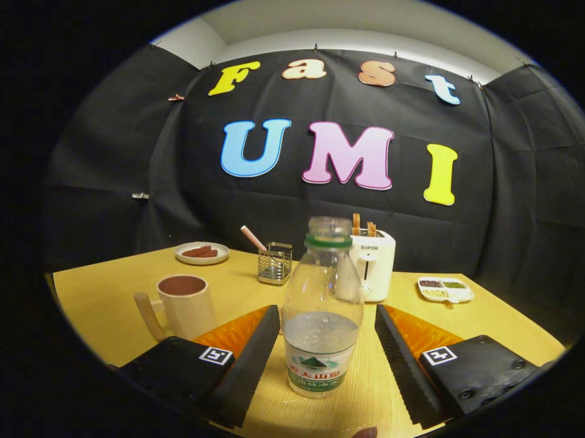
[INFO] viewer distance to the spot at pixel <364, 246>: 0.358 metres.
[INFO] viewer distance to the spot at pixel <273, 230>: 0.775 metres.
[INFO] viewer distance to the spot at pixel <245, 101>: 0.806 metres.
